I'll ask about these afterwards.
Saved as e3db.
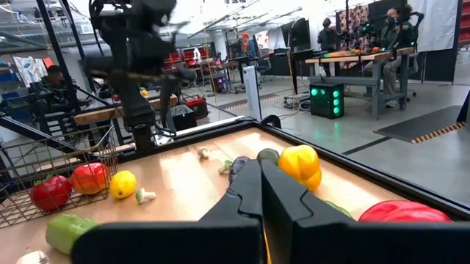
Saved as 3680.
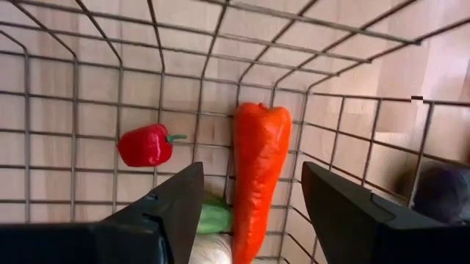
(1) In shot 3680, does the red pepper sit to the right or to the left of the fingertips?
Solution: Left.
